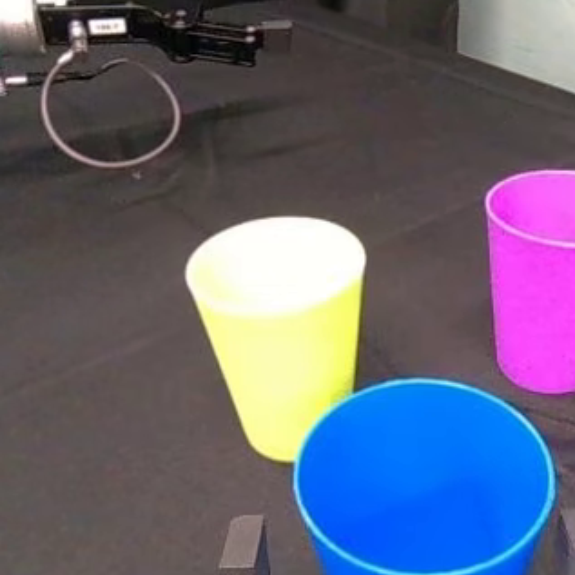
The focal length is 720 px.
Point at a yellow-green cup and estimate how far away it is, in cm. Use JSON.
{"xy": [280, 331], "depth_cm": 23.3}
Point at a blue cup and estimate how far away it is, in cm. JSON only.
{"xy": [425, 461], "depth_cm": 21.4}
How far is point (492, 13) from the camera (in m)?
1.01
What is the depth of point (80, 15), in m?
0.42
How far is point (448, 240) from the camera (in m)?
0.42
